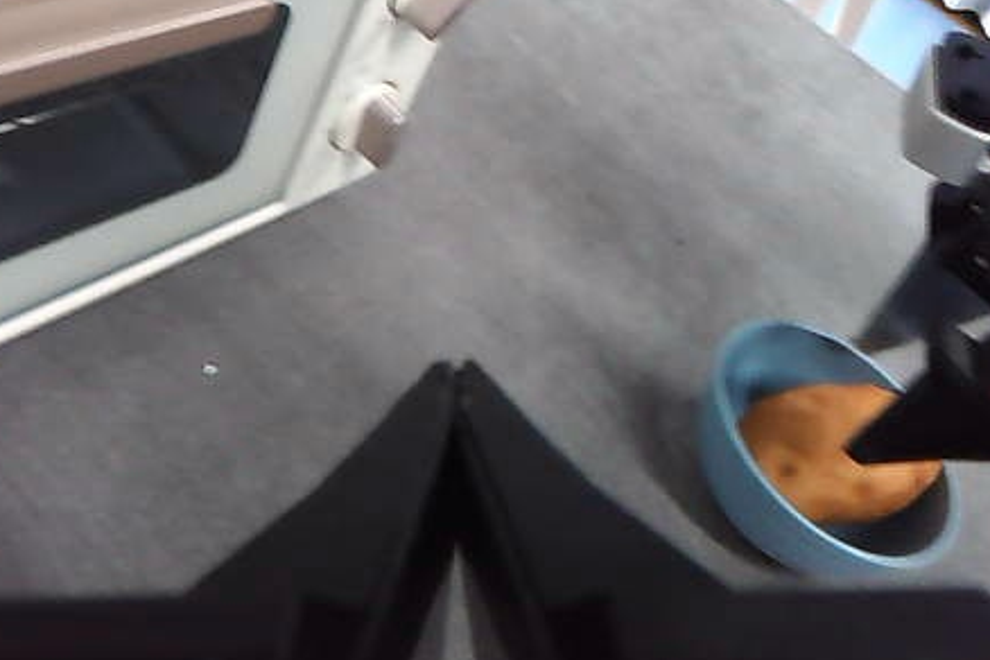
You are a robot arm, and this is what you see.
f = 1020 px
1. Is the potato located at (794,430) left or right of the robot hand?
Pretty sure it's right.
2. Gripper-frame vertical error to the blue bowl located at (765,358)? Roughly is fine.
It's 18 cm down in the gripper's frame.
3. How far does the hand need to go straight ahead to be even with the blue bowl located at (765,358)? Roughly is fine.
Approx. 34 cm.
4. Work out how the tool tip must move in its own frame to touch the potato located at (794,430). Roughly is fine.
The gripper should go 15 cm right, 19 cm down and 29 cm forward.
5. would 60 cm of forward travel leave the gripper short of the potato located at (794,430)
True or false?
False
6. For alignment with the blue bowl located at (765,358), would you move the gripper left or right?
The answer is right.
